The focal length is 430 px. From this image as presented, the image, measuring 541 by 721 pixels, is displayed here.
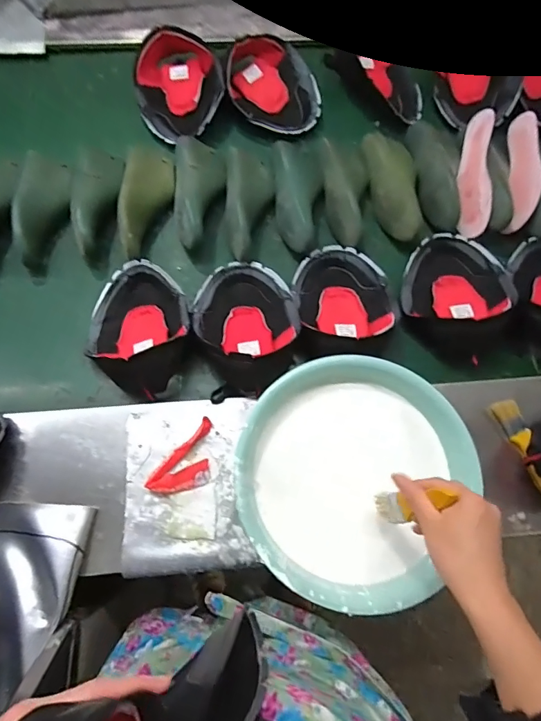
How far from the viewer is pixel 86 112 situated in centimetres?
92.0

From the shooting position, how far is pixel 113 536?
0.614 meters

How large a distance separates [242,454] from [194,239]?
15.15 inches

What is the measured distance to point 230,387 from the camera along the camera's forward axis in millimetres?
703

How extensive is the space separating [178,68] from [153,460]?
75.9 cm

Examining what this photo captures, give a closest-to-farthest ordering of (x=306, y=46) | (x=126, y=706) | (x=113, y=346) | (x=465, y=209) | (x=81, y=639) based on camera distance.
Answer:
(x=126, y=706) < (x=81, y=639) < (x=113, y=346) < (x=465, y=209) < (x=306, y=46)

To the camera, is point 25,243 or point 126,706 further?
point 25,243

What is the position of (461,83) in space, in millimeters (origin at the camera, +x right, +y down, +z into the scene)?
(386, -562, 870)

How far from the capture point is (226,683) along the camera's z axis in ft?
1.238

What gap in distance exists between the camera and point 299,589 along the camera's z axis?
49.7cm

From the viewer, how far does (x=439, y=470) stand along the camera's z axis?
620mm

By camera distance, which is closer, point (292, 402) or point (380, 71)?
point (292, 402)

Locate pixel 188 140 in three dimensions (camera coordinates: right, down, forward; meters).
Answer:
(-0.153, -0.412, 0.801)

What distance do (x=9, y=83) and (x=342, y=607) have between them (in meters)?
1.165

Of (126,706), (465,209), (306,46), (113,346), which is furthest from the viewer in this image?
(306,46)

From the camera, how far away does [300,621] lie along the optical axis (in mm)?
636

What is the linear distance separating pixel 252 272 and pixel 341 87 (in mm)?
472

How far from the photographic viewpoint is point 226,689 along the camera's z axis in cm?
37.3

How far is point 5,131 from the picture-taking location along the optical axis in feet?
2.867

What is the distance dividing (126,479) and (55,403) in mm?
176

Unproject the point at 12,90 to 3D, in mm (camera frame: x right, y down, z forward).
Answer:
(-553, -578, 918)

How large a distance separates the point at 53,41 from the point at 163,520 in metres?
0.981

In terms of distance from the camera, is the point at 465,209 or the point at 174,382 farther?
the point at 465,209
